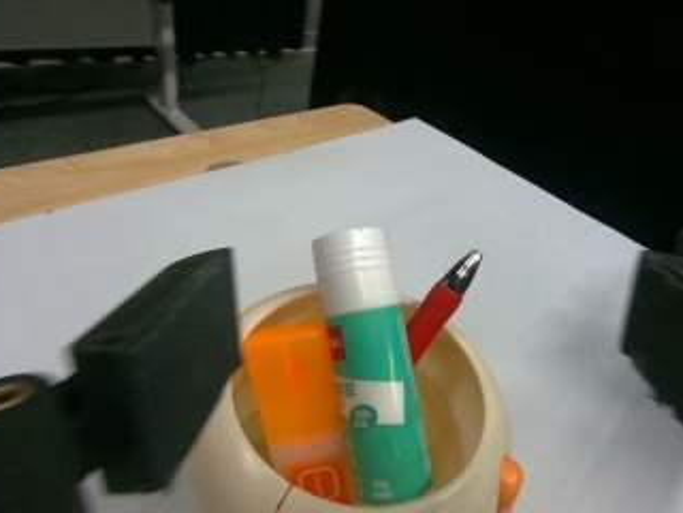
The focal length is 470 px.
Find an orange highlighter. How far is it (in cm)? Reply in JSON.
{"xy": [287, 349], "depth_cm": 14.0}
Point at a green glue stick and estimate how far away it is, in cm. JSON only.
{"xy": [353, 259], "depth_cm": 14.0}
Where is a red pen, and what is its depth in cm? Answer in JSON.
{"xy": [440, 304], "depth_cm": 15.5}
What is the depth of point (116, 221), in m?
0.315
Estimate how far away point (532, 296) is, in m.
0.358
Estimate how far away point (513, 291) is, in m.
0.356
